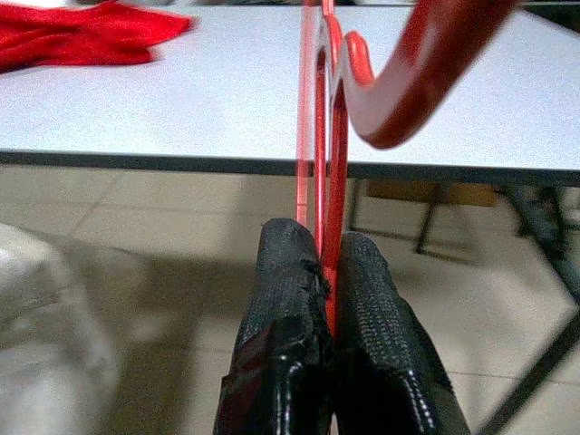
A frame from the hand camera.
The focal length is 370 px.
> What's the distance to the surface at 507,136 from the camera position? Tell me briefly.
The range from the camera to the surface at 507,136 is 34.8 cm.
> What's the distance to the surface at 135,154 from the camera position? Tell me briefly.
The range from the camera to the surface at 135,154 is 33.9 cm.
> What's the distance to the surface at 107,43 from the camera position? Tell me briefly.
The range from the camera to the surface at 107,43 is 53.3 cm.
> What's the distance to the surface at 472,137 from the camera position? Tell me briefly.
The range from the camera to the surface at 472,137 is 34.9 cm.
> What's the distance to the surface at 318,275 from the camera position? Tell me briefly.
The range from the camera to the surface at 318,275 is 7.0 cm.
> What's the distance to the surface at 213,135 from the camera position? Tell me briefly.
The range from the camera to the surface at 213,135 is 36.7 cm.
